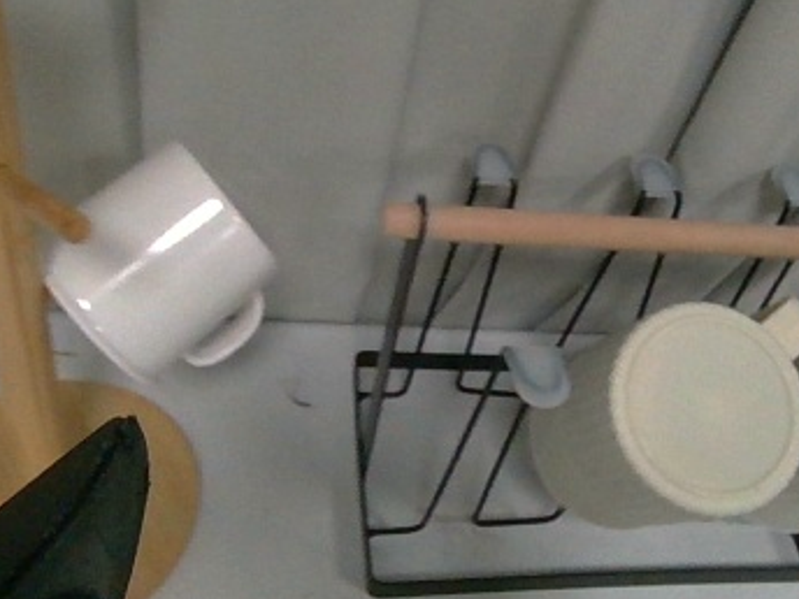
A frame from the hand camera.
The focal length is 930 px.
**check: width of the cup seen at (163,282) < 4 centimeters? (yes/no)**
no

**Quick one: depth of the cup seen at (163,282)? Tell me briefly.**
Somewhere near 32.2 centimeters.

